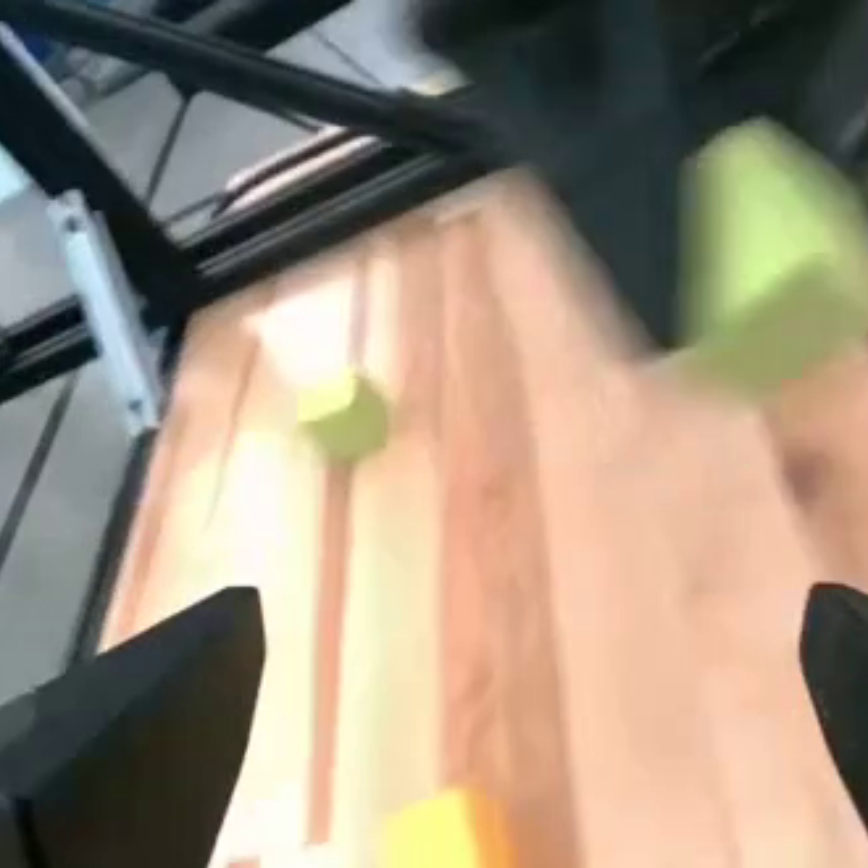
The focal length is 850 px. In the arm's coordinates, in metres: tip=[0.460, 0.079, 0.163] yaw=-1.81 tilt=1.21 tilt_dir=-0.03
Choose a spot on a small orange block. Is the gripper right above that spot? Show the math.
Small orange block: pixel (448, 853)
Where the gripper would land: below the picture
Error right in the picture ≈ -0.083 m
Error up in the picture ≈ 0.032 m
Picture right, in the arm's axes = (cos(yaw), sin(yaw)) = (cos(-1.81), sin(-1.81)) = (-0.237, -0.972)
Picture up, in the arm's axes = (-sin(yaw), cos(yaw)) = (0.972, -0.237)
Move = error right · picture right + error up · picture up = -0.083 · (-0.237, -0.972) + 0.032 · (0.972, -0.237) = (0.051, 0.073) m
New position = tip + move = (0.460, 0.079) + (0.051, 0.073) = (0.511, 0.152) m
Distance to move = √(0.051² + 0.073²) = 0.089 m
Lined up (within 0.02 m)? 0.089 ≥ 0.02, so no
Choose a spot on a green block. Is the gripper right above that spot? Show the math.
Green block: pixel (343, 406)
Where the gripper would land: below the picture
Error right in the picture ≈ -0.131 m
Error up in the picture ≈ 0.238 m
Picture right, in the arm's axes = (cos(yaw), sin(yaw)) = (cos(-1.81), sin(-1.81)) = (-0.237, -0.972)
Picture up, in the arm's axes = (-sin(yaw), cos(yaw)) = (0.972, -0.237)
Move = error right · picture right + error up · picture up = -0.131 · (-0.237, -0.972) + 0.238 · (0.972, -0.237) = (0.262, 0.071) m
New position = tip + move = (0.460, 0.079) + (0.262, 0.071) = (0.722, 0.150) m
Distance to move = √(0.262² + 0.071²) = 0.271 m
Lined up (within 0.02 m)? 0.271 ≥ 0.02, so no
